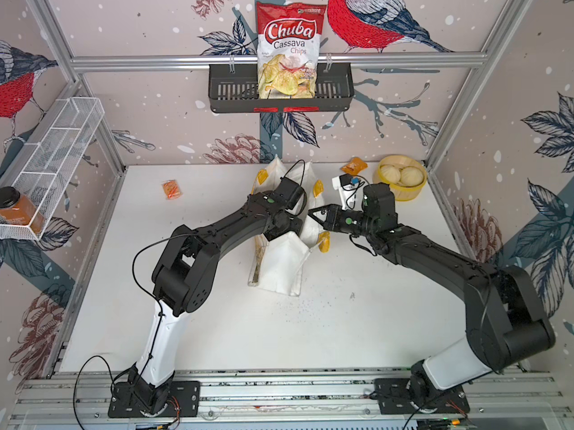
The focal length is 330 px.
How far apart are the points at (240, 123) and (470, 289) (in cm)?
87.7
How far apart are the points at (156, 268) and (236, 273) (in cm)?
41.4
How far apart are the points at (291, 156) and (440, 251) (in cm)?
74.5
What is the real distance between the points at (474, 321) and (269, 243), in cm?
41.1
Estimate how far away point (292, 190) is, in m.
0.78
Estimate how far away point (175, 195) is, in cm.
113.6
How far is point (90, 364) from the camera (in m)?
0.80
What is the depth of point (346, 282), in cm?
93.6
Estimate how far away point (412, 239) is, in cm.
64.4
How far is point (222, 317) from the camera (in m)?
0.87
